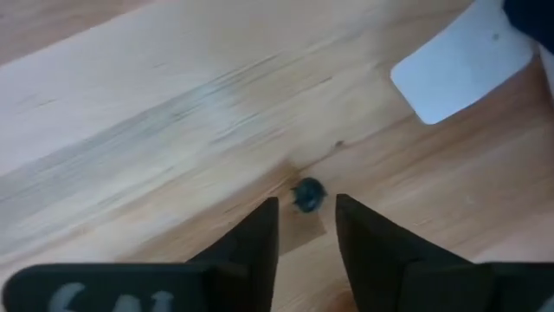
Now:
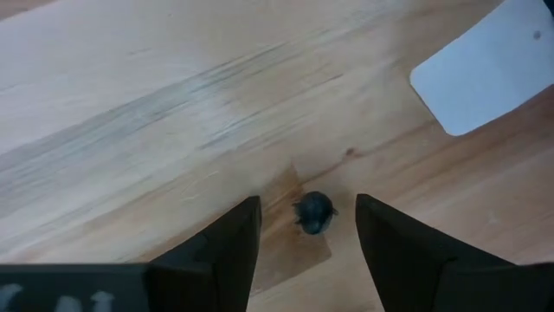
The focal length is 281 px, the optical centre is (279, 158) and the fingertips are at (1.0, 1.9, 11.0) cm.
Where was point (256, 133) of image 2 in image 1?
[258, 130]
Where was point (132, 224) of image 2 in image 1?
[158, 207]
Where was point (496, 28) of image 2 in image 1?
[462, 32]
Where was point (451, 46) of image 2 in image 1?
[424, 48]
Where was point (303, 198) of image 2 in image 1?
[299, 183]
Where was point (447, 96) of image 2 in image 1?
[423, 92]
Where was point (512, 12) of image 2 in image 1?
[473, 19]
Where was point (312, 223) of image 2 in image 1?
[306, 203]
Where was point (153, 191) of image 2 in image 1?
[174, 180]
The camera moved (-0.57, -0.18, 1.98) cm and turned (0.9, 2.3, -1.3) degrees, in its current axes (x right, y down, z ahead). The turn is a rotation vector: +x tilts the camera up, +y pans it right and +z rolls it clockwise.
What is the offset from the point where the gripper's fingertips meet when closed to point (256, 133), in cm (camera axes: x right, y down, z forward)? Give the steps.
In image 1: (258, 130)
Lens distortion: small
Without the rotation = (258, 130) rotated by (-0.9, -2.3, 1.3) degrees = (247, 134)
Parallax in x = 247 − 256 = -9 px, too small to triangulate
Estimated depth ≈ 11.1 cm
Right of the camera = (x − centre x) × depth ÷ focal length = (256 − 279) × 11.1 ÷ 281 = -0.9 cm
Down from the camera = (y − centre y) × depth ÷ focal length = (133 − 158) × 11.1 ÷ 281 = -1.0 cm
Offset = (right, down, depth) − fingertips = (-0.9, -1.0, 11.1) − (1.0, 1.9, 11.0) = (-1.9, -2.9, 0.1) cm
Between the fingers? no
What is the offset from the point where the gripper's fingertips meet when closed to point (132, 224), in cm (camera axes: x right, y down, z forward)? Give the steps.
In image 1: (158, 207)
Lens distortion: small
Without the rotation = (158, 207) rotated by (-0.9, -2.3, 1.3) degrees = (143, 210)
Parallax in y = 210 − 224 = -14 px
Pixels from centre = 210 − 158 = 52 px
Depth = (focal length × move down − pixels from centre × move ahead) ÷ parallax = (281 × (-0.18) − 52 × 1.98) ÷ (-14) = (-50.58 − 102.96) ÷ (-14) = -153.54 ÷ (-14) = 11.0 cm
Right of the camera = (x − centre x) × depth ÷ focal length = (132 − 279) × 11.0 ÷ 281 = -5.8 cm
Down from the camera = (y − centre y) × depth ÷ focal length = (224 − 158) × 11.0 ÷ 281 = 2.6 cm
Offset = (right, down, depth) − fingertips = (-5.8, 2.6, 11.0) − (1.0, 1.9, 11.0) = (-6.8, 0.7, 0.0) cm
Between the fingers? no
